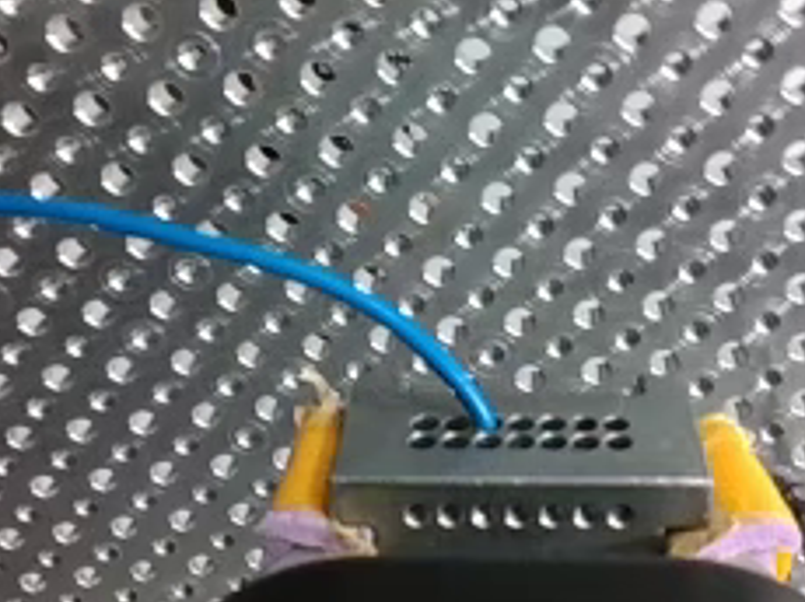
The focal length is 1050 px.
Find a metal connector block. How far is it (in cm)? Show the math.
Location: (582, 477)
Edge pixels: (334, 476), (708, 476)
Apparent size = 708 - 334 = 374 px
Physical size ≈ 4.0 cm
Distance from the camera = focal length · physical size / apparent size = 1050 · 4.0 / 374 = 11.2 cm
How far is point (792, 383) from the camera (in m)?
0.312
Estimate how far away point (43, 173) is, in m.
0.285
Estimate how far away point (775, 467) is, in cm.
32.9
